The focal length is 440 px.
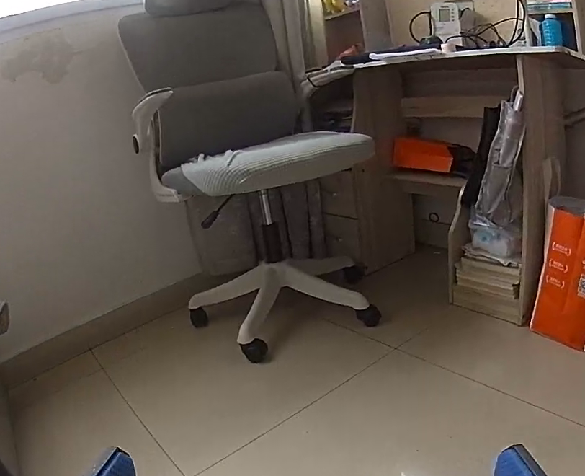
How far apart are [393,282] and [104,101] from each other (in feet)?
3.510

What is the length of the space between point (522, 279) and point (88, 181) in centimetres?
123.9

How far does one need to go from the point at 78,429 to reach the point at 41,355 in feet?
1.341

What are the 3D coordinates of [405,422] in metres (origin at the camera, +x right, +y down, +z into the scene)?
(0.218, 0.349, 0.779)

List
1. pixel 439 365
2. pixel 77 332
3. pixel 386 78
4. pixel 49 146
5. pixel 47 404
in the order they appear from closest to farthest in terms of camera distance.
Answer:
pixel 439 365
pixel 47 404
pixel 49 146
pixel 77 332
pixel 386 78

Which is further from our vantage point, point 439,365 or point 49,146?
point 49,146

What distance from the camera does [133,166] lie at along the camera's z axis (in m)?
1.327

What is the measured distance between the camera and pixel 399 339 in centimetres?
106.9

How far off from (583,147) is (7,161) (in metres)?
1.599

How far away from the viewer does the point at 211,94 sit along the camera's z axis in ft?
3.940

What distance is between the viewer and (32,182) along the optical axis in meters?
1.138

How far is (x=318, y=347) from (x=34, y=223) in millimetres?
895

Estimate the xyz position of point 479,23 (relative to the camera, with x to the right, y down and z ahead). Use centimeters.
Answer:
(58.2, -73.2, 124.9)

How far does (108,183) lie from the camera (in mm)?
1286

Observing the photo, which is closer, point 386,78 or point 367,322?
point 367,322

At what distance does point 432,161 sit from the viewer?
4.446 feet

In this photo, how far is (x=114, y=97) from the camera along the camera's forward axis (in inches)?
49.43

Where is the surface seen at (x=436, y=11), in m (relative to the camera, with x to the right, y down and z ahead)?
(0.442, -0.762, 1.268)

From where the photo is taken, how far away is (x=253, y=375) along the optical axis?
3.333 ft

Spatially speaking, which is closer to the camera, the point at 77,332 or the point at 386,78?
the point at 77,332

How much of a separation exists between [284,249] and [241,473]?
2.363 ft

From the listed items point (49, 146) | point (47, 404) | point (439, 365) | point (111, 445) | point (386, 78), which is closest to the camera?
point (111, 445)

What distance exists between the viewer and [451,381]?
87.3 cm
